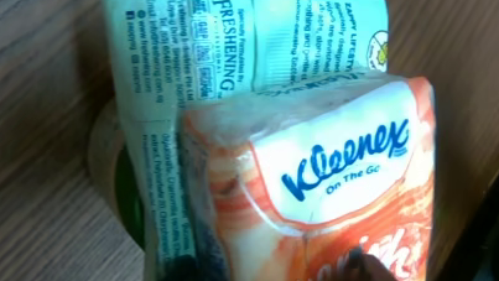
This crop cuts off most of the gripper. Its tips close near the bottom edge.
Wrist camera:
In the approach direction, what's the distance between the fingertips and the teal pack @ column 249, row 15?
2.0 centimeters
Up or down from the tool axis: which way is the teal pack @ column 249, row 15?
up
